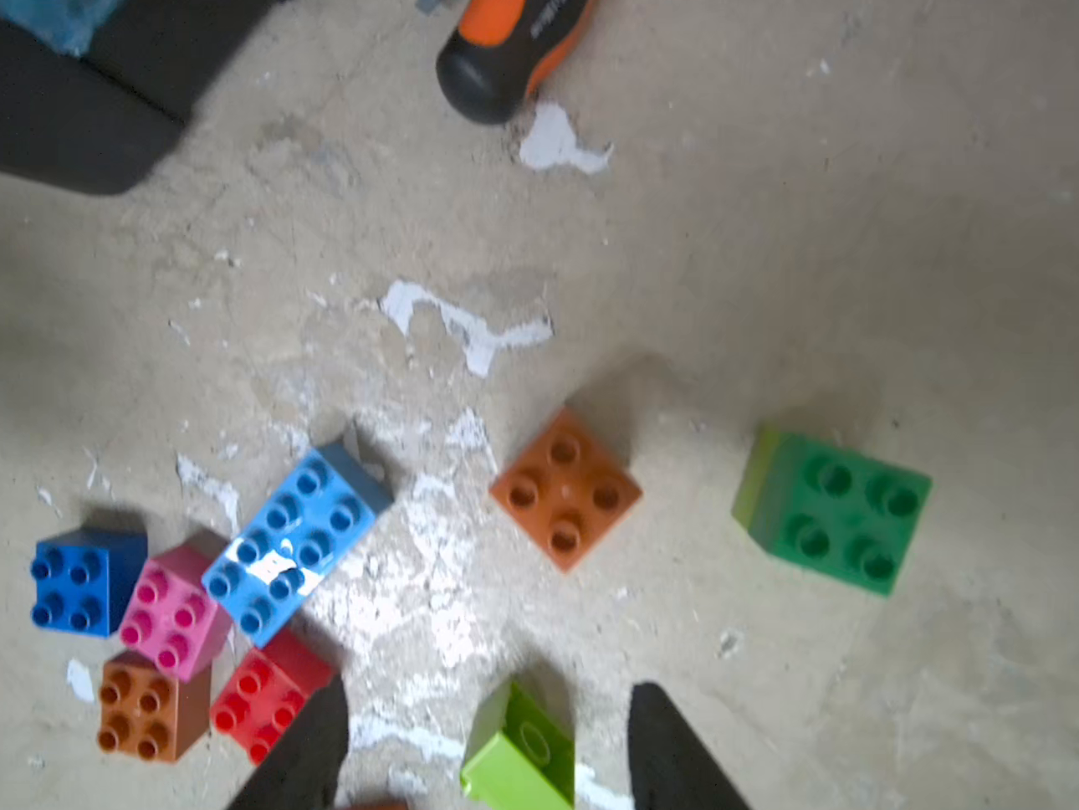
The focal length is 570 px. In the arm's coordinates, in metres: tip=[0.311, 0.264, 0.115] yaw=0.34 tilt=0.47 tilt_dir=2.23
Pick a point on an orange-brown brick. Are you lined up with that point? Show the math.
Orange-brown brick: pixel (565, 487)
Spot straight below the gripper: (532, 544)
Offset right in the picture: about 0.012 m
Offset up in the picture: about 0.026 m
Picture right, in the arm's axes = (cos(yaw), sin(yaw)) = (cos(0.34), sin(0.34)) = (0.943, 0.333)
Picture up, in the arm's axes = (-sin(yaw), cos(yaw)) = (-0.333, 0.943)
Move = offset right * picture right + offset up * picture up = 0.012 * (0.943, 0.333) + 0.026 * (-0.333, 0.943) = (0.003, 0.029) m
New position = tip + move = (0.311, 0.264) + (0.003, 0.029) = (0.314, 0.293) m
Length of the move = sqrt(0.003^2 + 0.029^2) = 0.029 m
Lined up (within 0.02 m)? 0.029 >= 0.02, so no
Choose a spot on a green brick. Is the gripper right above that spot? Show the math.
Green brick: pixel (835, 510)
Spot straight below the gripper: (532, 544)
Offset right in the picture: about 0.082 m
Offset up in the picture: about 0.023 m
Picture right, in the arm's axes = (cos(yaw), sin(yaw)) = (cos(0.34), sin(0.34)) = (0.943, 0.333)
Picture up, in the arm's axes = (-sin(yaw), cos(yaw)) = (-0.333, 0.943)
Move = offset right * picture right + offset up * picture up = 0.082 * (0.943, 0.333) + 0.023 * (-0.333, 0.943) = (0.070, 0.049) m
New position = tip + move = (0.311, 0.264) + (0.070, 0.049) = (0.381, 0.313) m
Length of the move = sqrt(0.070^2 + 0.049^2) = 0.085 m
Lined up (within 0.02 m)? 0.085 >= 0.02, so no
